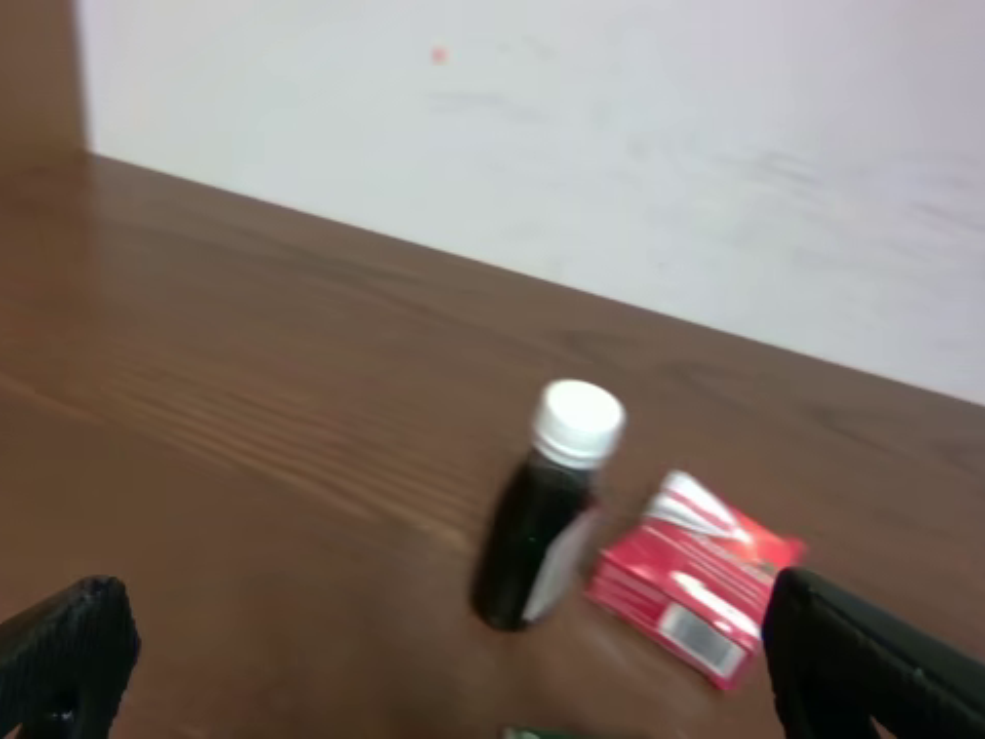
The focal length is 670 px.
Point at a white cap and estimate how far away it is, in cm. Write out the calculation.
Pixel: (581, 413)
Edge pixels: (564, 465), (591, 384)
Size in pixels = √((591 − 564)² + (465 − 384)²) = 85 px
Real size ≈ 3.3 cm
Distance = focal length × real size ÷ size in pixels = 670 × 3.3 ÷ 85 = 26.0 cm
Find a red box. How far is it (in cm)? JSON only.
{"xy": [686, 573], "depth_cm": 28.8}
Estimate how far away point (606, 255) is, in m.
0.59
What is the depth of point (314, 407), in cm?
40.1
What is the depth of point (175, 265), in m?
0.52
